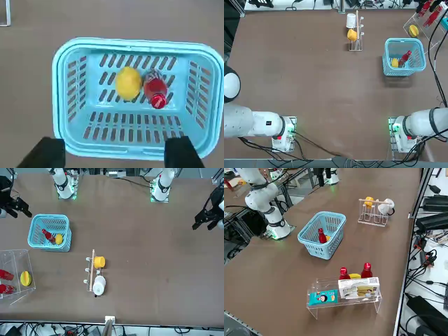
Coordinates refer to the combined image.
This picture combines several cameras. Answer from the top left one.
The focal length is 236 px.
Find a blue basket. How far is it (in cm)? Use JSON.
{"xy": [136, 45], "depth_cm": 42.4}
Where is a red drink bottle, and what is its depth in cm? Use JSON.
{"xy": [155, 89], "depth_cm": 46.3}
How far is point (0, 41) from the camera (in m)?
0.601
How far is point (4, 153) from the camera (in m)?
0.662
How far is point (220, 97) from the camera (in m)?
0.438
